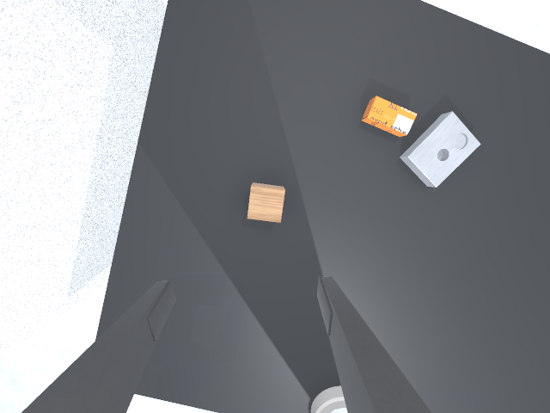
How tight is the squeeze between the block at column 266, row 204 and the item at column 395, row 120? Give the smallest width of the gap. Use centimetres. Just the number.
13.0
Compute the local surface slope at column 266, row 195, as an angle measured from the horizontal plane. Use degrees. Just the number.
0
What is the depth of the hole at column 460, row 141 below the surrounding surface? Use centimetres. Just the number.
0.3
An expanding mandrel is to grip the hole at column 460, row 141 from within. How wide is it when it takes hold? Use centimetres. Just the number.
2.0
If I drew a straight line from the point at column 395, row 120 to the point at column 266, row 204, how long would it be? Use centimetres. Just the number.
18.5
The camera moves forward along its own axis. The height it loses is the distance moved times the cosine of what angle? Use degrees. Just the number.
10
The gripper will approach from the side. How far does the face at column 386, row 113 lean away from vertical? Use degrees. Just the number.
90
